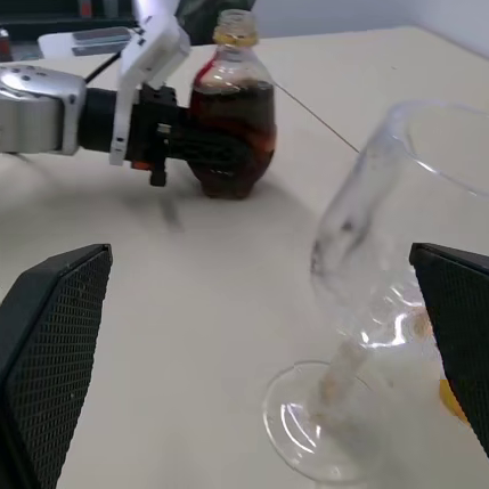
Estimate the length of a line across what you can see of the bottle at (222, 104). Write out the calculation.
Real size: about 7.0 cm
Opposite edges: (190, 105), (274, 104)
Apparent size = sqrt((274 - 190)^2 + (105 - 104)^2) = 84 px
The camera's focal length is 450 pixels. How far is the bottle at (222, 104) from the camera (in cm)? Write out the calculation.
Distance = focal length * real size / apparent size = 450 * 7.0 / 84 = 37.5 cm
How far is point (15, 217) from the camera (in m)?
0.375
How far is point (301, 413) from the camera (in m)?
0.257
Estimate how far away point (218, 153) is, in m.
0.373
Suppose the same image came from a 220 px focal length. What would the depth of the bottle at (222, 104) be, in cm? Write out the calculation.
Distance = focal length * real size / apparent size = 220 * 7.0 / 84 = 18.3 cm
